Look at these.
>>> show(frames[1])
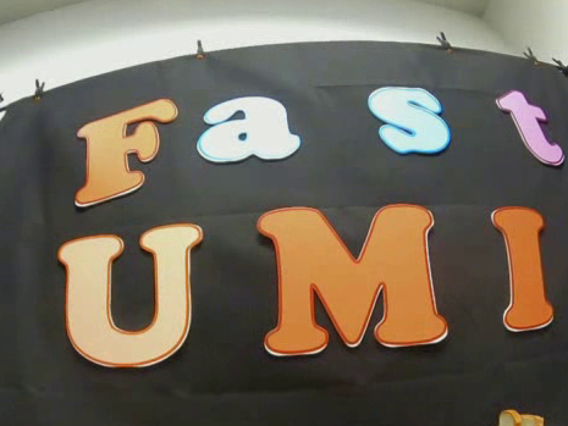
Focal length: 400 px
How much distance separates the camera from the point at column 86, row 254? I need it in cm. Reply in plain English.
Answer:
Roughly 76.1 centimeters.
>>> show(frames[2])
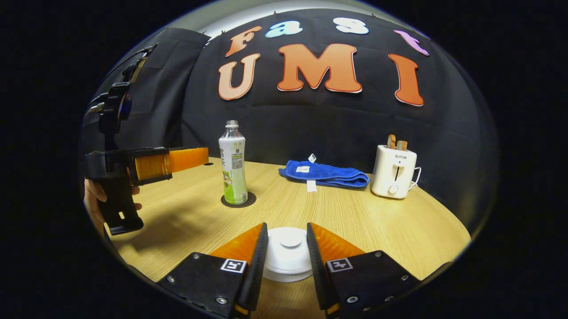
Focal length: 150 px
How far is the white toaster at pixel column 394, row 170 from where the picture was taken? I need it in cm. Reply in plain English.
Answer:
Close to 30.2 centimeters.
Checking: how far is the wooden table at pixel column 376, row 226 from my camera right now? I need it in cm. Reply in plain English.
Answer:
It's roughly 21.5 centimeters from the lens.
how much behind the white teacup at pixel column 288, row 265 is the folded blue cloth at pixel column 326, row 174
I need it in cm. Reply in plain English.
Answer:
It's 39.2 centimeters deeper.
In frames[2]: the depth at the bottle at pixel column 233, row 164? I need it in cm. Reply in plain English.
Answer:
It's 29.0 centimeters away.
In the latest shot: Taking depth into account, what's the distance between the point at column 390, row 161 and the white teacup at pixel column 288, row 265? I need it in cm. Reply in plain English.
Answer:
That's roughly 37.3 centimeters.
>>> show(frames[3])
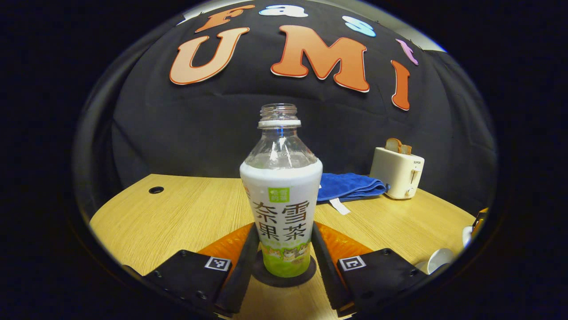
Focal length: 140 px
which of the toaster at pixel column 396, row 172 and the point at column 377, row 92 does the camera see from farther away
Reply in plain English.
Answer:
It would be the point at column 377, row 92.
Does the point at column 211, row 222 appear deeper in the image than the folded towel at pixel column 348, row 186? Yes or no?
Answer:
No
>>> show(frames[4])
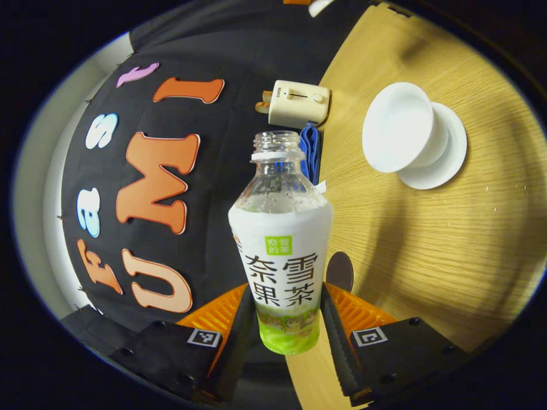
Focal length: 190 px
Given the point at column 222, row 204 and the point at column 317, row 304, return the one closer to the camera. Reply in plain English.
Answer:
The point at column 317, row 304, by the look of it.
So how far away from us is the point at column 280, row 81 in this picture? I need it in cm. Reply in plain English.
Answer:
Maybe 37.3 centimeters.
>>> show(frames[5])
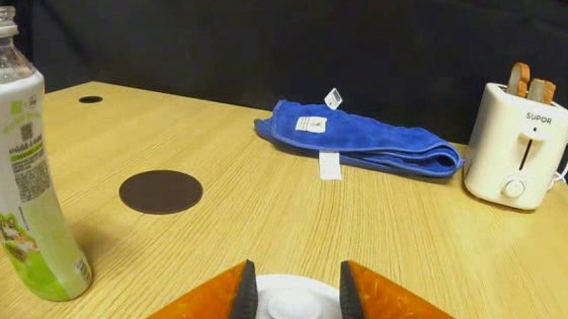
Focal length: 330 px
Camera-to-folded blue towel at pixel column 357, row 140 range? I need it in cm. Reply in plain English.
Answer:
The folded blue towel at pixel column 357, row 140 sits about 48.7 centimeters away.
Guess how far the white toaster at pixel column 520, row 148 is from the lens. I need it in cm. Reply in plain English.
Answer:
Approximately 32.2 centimeters.
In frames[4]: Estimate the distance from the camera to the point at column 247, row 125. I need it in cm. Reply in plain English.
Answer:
It's roughly 57.0 centimeters from the lens.
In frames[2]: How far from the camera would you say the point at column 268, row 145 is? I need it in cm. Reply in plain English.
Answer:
Depth: 67.3 centimeters.
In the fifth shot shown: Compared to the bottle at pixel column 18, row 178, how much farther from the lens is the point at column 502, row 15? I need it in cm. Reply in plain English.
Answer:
My estimate is 28.3 centimeters.
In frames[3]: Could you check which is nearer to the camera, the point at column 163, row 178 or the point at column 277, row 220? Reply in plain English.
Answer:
That would be the point at column 277, row 220.
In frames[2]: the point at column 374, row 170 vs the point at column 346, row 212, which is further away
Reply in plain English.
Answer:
That's the point at column 374, row 170.
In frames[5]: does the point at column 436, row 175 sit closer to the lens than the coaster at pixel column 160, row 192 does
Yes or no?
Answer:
No
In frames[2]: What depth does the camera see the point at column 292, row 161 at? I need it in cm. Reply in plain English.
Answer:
Looks like 63.2 centimeters.
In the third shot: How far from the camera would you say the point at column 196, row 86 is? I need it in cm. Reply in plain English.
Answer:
Depth: 33.3 centimeters.
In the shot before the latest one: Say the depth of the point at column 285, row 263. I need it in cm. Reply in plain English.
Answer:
8.7 centimeters from the camera.
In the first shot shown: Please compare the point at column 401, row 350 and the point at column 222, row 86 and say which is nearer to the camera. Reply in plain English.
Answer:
The closer one is the point at column 401, row 350.
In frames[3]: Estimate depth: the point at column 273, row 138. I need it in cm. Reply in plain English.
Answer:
Estimated at 9.1 centimeters.
